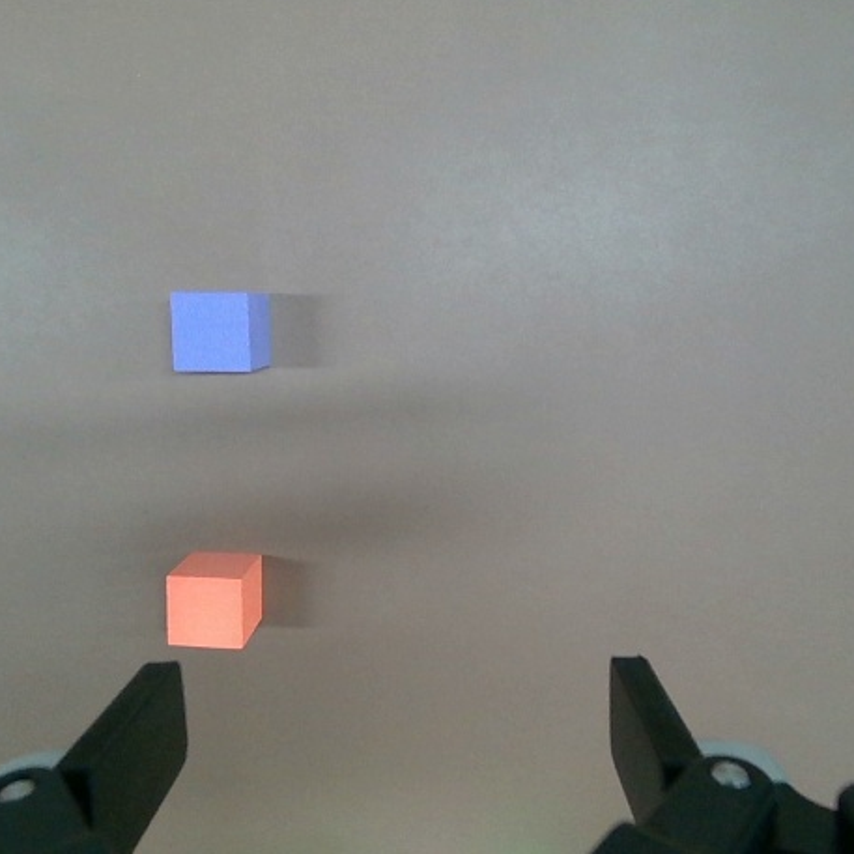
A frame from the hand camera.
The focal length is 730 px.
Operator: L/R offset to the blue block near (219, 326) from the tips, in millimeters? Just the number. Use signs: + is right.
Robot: -157
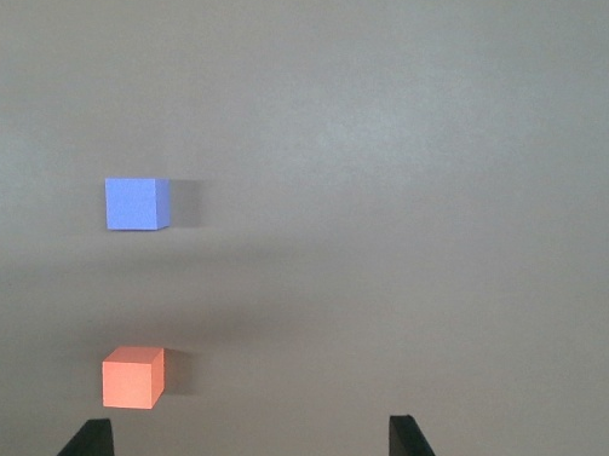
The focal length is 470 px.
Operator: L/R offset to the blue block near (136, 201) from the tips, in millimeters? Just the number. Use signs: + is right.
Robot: -157
